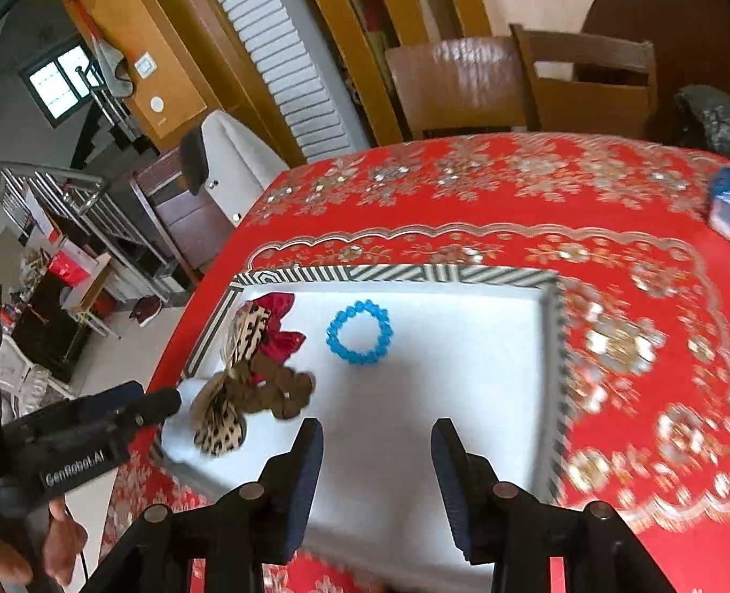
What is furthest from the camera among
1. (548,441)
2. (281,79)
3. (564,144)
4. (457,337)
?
(281,79)

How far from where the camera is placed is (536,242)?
292 millimetres

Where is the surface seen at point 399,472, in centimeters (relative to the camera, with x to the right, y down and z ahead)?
(2.3, 11.8, 20.0)

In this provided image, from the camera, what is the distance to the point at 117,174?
2361 millimetres

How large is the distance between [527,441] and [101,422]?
0.254m

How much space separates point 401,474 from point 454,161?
1.347 ft

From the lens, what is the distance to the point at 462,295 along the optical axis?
27.3cm

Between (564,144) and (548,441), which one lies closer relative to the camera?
(548,441)

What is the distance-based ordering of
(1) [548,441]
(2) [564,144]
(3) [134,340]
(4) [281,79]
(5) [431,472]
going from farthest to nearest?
(3) [134,340] → (4) [281,79] → (2) [564,144] → (5) [431,472] → (1) [548,441]

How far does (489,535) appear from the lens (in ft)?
0.186

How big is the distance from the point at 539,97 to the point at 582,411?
76.3 cm

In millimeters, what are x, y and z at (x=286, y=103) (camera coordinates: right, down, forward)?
(-257, -650, 940)

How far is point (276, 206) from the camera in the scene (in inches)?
20.67

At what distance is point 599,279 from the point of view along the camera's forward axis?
0.793 ft

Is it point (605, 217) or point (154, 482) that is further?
point (605, 217)

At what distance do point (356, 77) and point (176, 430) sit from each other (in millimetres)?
992

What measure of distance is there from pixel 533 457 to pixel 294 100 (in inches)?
43.98

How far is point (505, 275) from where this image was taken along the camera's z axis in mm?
240

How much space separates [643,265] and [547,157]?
0.224m

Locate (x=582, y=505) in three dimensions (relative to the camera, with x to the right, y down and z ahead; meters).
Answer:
(0.139, 0.126, 0.142)

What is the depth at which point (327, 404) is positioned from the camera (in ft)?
0.828

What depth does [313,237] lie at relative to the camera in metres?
0.417

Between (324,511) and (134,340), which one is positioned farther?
(134,340)
